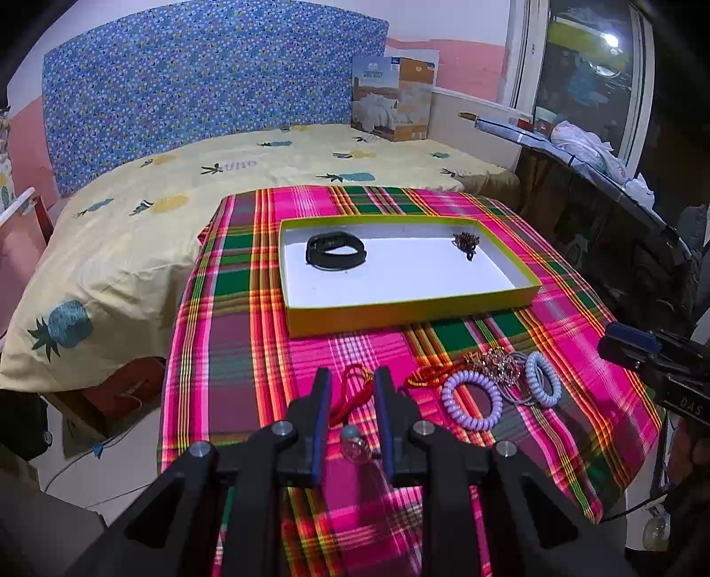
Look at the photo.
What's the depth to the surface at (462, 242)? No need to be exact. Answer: Looks like 13 inches.
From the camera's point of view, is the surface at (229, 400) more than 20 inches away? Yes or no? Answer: no
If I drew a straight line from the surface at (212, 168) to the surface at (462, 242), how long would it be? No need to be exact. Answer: Around 33 inches, point to point.
